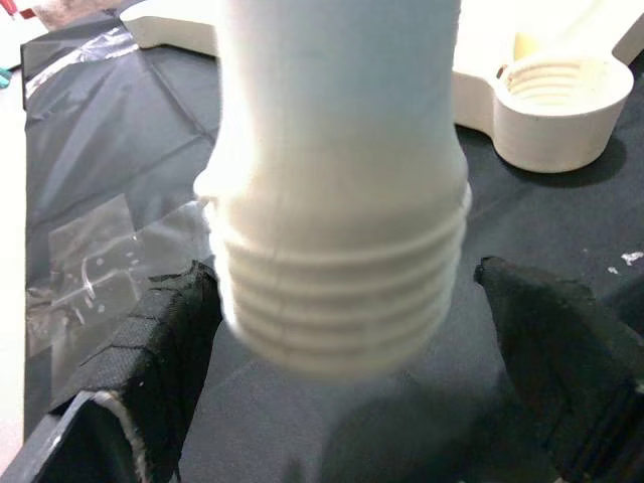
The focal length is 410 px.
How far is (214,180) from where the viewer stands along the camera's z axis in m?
0.076

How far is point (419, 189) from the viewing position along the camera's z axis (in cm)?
6.9

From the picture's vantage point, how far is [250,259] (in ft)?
0.239

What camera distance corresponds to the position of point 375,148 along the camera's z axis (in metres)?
0.066

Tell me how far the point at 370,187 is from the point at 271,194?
0.054 feet

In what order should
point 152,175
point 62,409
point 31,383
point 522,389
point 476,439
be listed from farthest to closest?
point 152,175 → point 31,383 → point 476,439 → point 522,389 → point 62,409

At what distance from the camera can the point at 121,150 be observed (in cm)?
33.5

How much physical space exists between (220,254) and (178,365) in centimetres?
2.2

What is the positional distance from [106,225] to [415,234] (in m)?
0.256

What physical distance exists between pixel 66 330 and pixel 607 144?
293mm

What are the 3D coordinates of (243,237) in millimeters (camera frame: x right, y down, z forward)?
(-15, -1, 73)

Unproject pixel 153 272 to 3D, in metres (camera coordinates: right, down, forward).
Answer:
(-0.096, 0.017, 0.227)

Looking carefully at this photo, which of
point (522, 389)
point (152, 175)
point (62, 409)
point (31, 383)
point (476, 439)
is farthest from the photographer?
point (152, 175)

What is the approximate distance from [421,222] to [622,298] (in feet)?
0.416

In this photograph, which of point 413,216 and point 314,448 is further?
point 314,448

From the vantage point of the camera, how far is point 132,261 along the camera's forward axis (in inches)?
9.37

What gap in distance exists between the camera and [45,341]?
8.36 inches

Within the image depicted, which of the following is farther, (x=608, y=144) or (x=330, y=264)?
(x=608, y=144)

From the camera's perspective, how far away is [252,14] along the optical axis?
61 mm

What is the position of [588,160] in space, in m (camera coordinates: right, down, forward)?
(0.124, -0.039, 0.195)

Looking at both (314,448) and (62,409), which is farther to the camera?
(314,448)

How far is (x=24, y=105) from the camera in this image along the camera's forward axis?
467 mm
